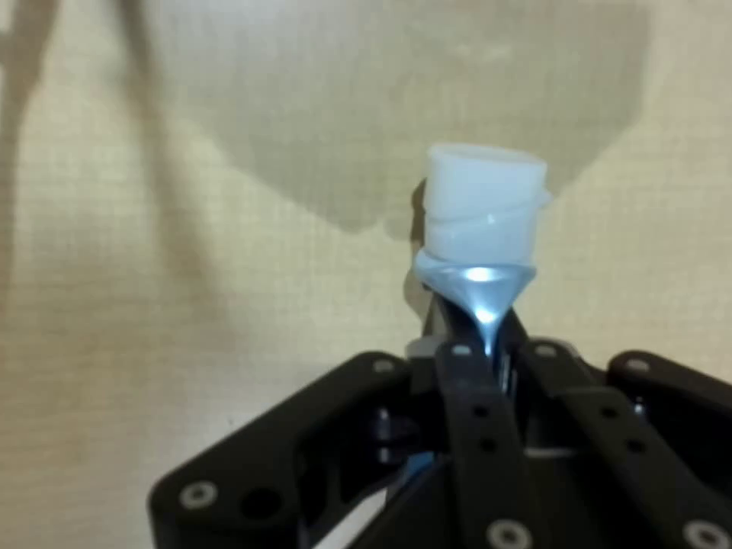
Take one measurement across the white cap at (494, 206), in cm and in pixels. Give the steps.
Physical size: about 3.0 cm
Edge pixels: (424, 199), (537, 211)
Size in the image = sqrt((537 - 424)^2 + (211 - 199)^2) = 114 px
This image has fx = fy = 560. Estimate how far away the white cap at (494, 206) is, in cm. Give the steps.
Depth = focal length * physical size / size in the image = 560 * 3.0 / 114 = 14.7 cm
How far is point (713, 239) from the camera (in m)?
0.201
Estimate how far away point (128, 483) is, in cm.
19.6
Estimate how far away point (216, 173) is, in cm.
17.4
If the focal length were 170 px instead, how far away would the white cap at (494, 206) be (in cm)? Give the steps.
Depth = focal length * physical size / size in the image = 170 * 3.0 / 114 = 4.5 cm
